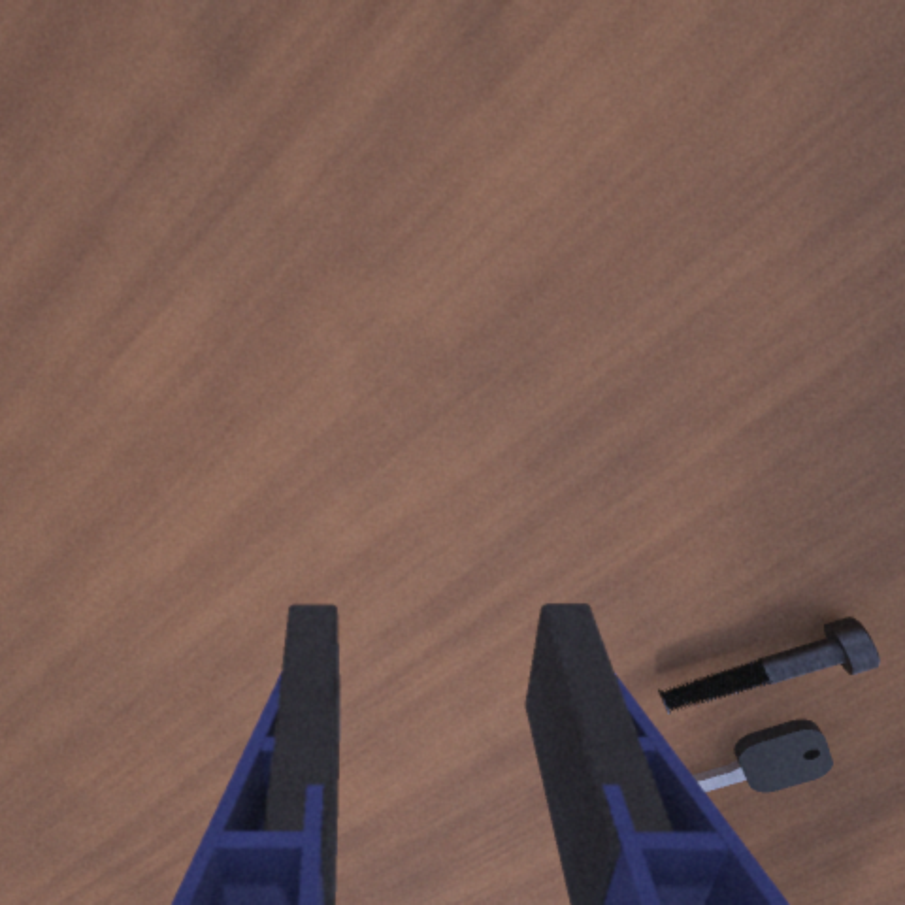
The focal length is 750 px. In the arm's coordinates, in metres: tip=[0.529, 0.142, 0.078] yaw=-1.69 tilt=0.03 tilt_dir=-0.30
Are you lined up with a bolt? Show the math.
Bolt: at (783, 664)
Where the gripper would land: (411, 467)
Gap right in the image ~ 0.082 m
Gap up in the image ~ -0.048 m
Image right, in the arm's axes = (cos(yaw), sin(yaw)) = (cos(-1.69), sin(-1.69)) = (-0.119, -0.993)
Image up, in the arm's axes = (-sin(yaw), cos(yaw)) = (0.993, -0.119)
Move = gap right * image right + gap up * image up = 0.082 * (-0.119, -0.993) + (-0.048) * (0.993, -0.119) = (-0.057, -0.076) m
Goal = tip + move = (0.529, 0.142) + (-0.057, -0.076) = (0.472, 0.066) m
Length of the move = sqrt((-0.057)**2 + (-0.076)**2) = 0.095 m
Lined up (within 0.02 m)? 0.095 >= 0.02, so no
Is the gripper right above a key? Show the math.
Key: at (773, 758)
Where the gripper would land: (411, 467)
Gap right in the image ~ 0.092 m
Gap up in the image ~ -0.085 m
Image right, in the arm's axes = (cos(yaw), sin(yaw)) = (cos(-1.69), sin(-1.69)) = (-0.119, -0.993)
Image up, in the arm's axes = (-sin(yaw), cos(yaw)) = (0.993, -0.119)
Move = gap right * image right + gap up * image up = 0.092 * (-0.119, -0.993) + (-0.085) * (0.993, -0.119) = (-0.095, -0.081) m
Goal = tip + move = (0.529, 0.142) + (-0.095, -0.081) = (0.434, 0.061) m
Length of the move = sqrt((-0.095)**2 + (-0.081)**2) = 0.125 m
Lined up (within 0.02 m)? 0.125 >= 0.02, so no
